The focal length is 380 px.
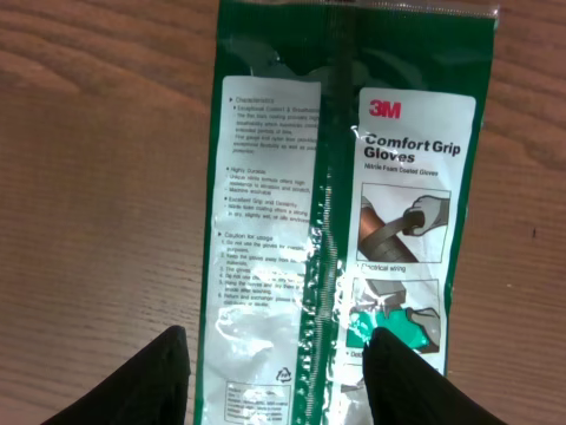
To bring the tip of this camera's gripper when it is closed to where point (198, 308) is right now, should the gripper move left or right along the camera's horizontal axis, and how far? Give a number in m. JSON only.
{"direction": "left", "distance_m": 0.043}

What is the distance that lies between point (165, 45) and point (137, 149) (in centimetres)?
5.6

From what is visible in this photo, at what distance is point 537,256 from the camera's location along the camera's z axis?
0.213m

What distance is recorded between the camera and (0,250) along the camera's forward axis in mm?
204

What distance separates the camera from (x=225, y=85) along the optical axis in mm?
193

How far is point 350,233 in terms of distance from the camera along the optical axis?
19.1cm

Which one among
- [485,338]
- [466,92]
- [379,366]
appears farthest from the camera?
[485,338]

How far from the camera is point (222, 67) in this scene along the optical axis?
0.636 feet

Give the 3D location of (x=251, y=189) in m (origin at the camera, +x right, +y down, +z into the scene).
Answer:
(-0.016, -0.012, 0.193)

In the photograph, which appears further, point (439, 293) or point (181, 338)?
point (439, 293)

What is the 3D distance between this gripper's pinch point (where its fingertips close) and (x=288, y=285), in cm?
10.2

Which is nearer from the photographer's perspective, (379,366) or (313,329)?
(379,366)

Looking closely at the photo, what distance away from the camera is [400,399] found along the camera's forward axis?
7.2 cm

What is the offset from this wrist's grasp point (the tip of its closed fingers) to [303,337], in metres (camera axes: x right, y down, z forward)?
(0.014, 0.031, 0.104)

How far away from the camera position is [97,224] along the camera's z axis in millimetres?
204

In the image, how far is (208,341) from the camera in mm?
203

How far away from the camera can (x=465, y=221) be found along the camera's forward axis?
210 mm

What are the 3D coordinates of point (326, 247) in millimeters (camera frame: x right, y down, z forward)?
(21, 17, 192)

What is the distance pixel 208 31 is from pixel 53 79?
8.5cm

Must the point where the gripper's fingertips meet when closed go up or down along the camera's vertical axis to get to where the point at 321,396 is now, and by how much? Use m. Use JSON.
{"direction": "down", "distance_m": 0.063}

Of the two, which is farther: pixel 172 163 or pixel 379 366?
pixel 172 163

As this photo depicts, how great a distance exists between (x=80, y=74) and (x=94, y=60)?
1.1 centimetres

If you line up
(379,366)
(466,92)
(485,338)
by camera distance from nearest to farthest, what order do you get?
1. (379,366)
2. (466,92)
3. (485,338)

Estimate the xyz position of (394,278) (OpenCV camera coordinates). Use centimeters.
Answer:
(5.6, 3.3, 19.5)

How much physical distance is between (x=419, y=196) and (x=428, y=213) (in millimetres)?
10

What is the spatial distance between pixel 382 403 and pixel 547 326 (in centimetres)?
18.6

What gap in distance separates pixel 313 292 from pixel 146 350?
4.96 inches
